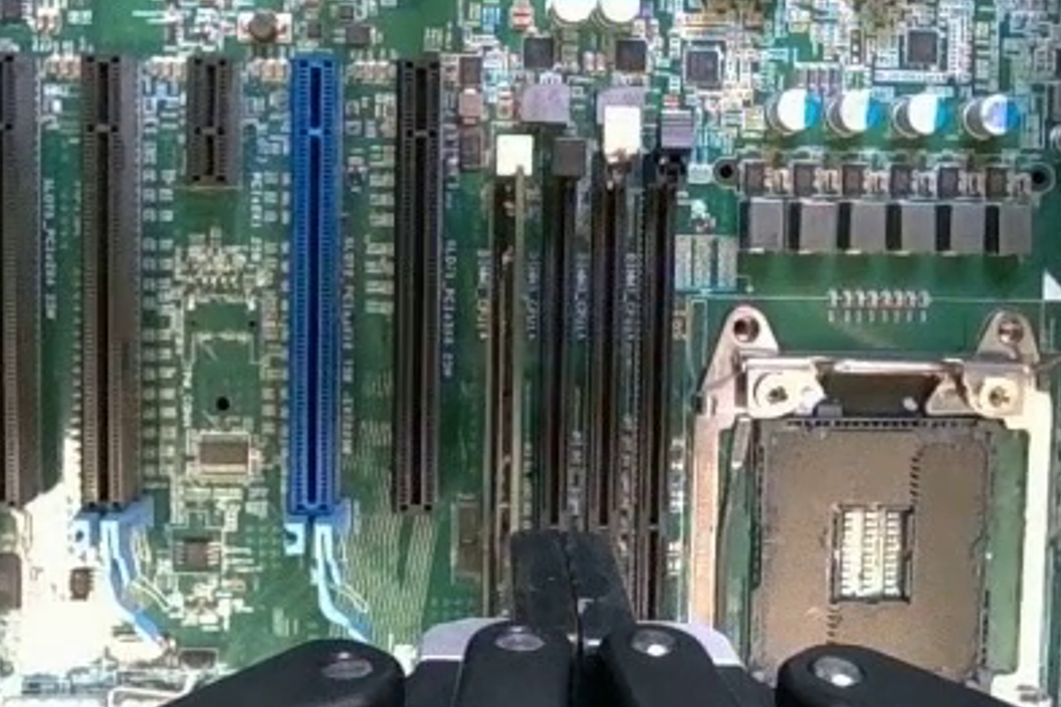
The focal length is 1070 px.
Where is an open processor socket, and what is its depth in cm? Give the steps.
Pixel: (873, 541)
Endpoints: (690, 504), (1049, 511)
Size in the image = √((1049 - 690)² + (511 - 504)²) = 359 px
Physical size ≈ 7.8 cm
Distance from the camera = focal length × physical size / size in the image = 1070 × 7.8 / 359 = 23.2 cm
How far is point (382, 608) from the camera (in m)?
0.223
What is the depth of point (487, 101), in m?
0.218
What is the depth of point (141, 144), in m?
0.216
